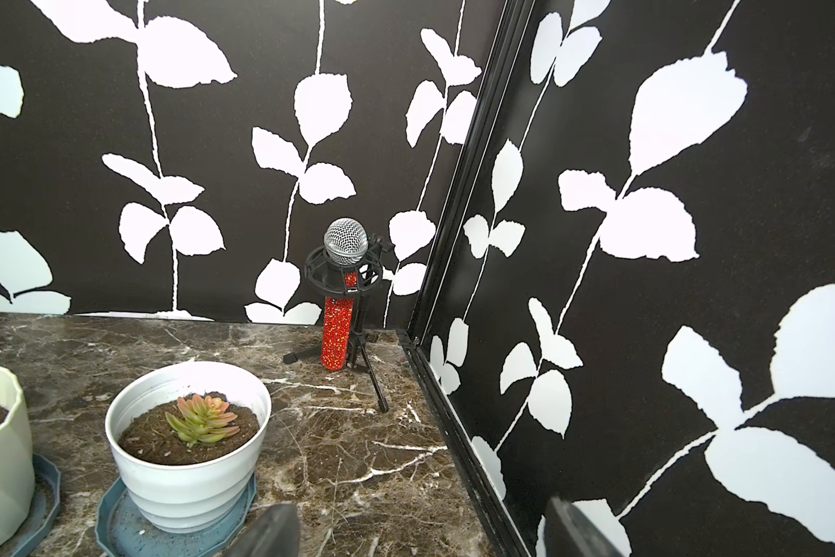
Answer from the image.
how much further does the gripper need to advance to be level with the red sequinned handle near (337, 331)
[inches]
14.7 in

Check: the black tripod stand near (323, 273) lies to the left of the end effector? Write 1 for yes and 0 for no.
1

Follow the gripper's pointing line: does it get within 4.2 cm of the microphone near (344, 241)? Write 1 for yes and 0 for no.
0

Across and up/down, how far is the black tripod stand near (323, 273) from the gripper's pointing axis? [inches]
4.6 in to the left, 2.2 in down

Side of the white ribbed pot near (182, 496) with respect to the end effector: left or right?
Left

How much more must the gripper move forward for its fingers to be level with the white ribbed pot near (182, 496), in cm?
13.5 cm

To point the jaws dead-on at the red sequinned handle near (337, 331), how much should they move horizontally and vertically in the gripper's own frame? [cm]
11.8 cm to the left, 15.0 cm down

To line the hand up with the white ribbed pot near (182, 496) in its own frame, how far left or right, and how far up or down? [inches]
7.9 in to the left, 6.7 in down

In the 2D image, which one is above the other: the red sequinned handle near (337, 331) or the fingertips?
The red sequinned handle near (337, 331)

